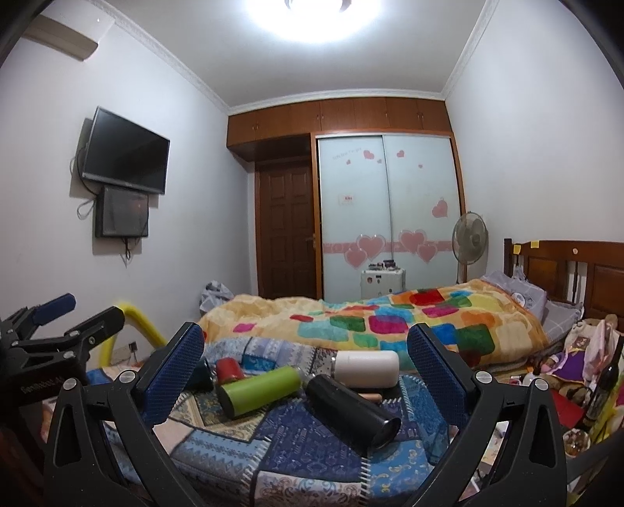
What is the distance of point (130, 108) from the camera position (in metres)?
1.069

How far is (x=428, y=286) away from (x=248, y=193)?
251.4 centimetres

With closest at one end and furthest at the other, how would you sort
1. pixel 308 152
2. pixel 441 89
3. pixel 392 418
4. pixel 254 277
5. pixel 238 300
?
pixel 392 418, pixel 238 300, pixel 441 89, pixel 308 152, pixel 254 277

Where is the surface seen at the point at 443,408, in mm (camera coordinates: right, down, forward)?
(57, 62, 73)

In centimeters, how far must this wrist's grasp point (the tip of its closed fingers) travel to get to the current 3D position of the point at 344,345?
69.9

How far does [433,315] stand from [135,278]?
1715 millimetres

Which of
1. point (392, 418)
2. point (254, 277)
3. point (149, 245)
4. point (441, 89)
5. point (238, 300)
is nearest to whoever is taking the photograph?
point (392, 418)

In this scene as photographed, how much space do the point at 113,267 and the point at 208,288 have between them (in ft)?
3.307

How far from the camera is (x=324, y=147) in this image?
2.328 metres

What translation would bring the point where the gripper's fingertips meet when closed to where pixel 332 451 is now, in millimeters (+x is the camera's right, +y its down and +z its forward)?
(40, 251, 143)

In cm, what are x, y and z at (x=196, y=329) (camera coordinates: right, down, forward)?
(-5.4, 3.5, 10.8)

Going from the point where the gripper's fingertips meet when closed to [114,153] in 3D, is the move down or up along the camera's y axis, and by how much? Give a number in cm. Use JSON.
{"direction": "up", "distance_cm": 64.8}

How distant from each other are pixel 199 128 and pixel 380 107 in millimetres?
1875

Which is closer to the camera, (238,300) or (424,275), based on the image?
(238,300)

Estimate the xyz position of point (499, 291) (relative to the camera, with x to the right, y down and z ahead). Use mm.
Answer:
(1026, 171, 960)

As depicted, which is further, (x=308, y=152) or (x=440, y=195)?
(x=308, y=152)

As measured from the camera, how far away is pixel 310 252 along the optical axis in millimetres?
3025

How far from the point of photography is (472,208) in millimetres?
1878

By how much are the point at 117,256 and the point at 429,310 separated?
1.745m

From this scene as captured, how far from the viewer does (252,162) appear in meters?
3.110

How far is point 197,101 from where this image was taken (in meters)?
1.830

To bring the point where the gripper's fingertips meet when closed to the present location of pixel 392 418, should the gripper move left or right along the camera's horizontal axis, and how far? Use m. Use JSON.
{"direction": "right", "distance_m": 0.122}

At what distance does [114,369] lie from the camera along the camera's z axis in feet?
1.719

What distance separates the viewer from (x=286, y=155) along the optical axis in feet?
9.662

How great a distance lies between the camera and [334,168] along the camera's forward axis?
2322 millimetres

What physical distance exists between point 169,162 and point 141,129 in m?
0.447
